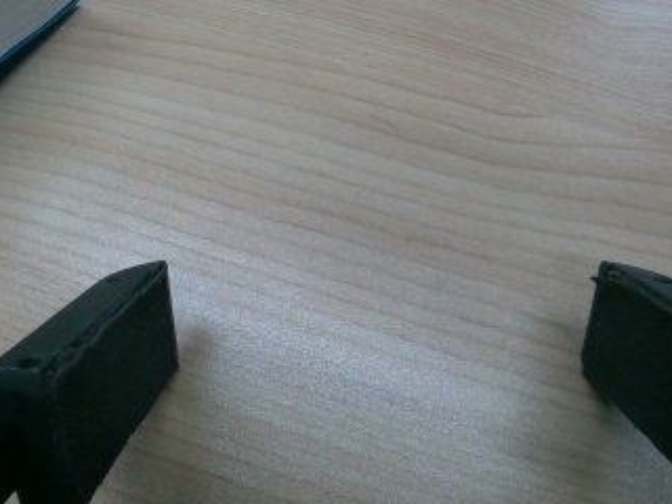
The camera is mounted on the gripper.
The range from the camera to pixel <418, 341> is 10.0 cm.
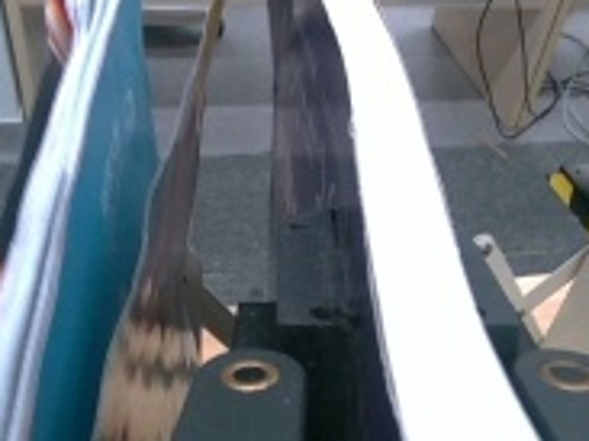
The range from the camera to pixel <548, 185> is 166.7 cm.
